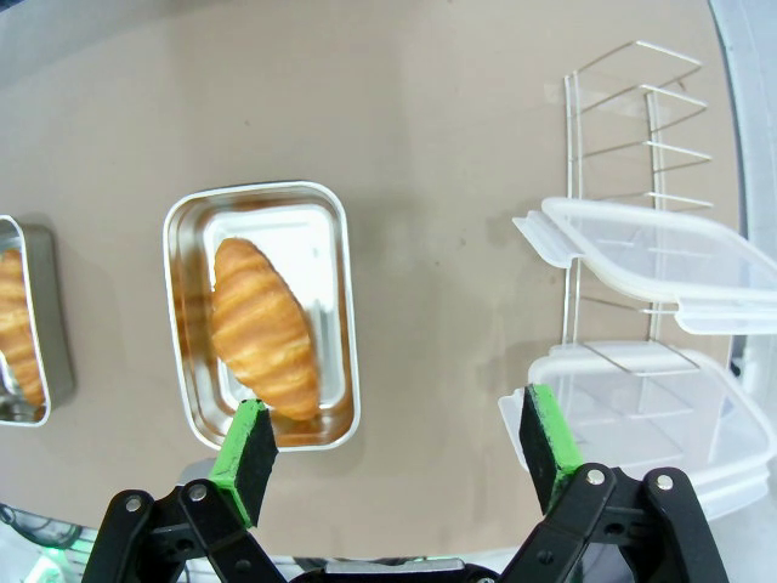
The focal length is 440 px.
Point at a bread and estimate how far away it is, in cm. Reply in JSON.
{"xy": [262, 340], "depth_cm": 29.6}
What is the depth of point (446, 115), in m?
0.324
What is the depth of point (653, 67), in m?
0.323
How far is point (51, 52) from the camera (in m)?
0.290
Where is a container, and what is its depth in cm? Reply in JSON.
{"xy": [293, 219], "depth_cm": 32.7}
